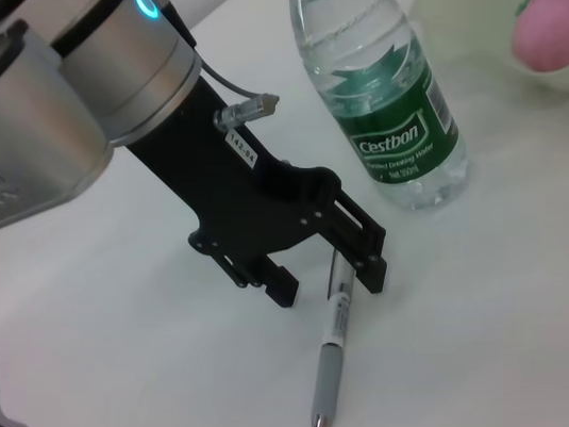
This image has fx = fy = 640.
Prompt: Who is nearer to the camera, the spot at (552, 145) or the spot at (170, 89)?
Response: the spot at (170, 89)

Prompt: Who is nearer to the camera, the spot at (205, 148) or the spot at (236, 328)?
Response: the spot at (205, 148)

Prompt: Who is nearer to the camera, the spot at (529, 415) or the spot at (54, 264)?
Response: the spot at (529, 415)

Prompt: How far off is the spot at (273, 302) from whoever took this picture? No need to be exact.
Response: 0.40 meters

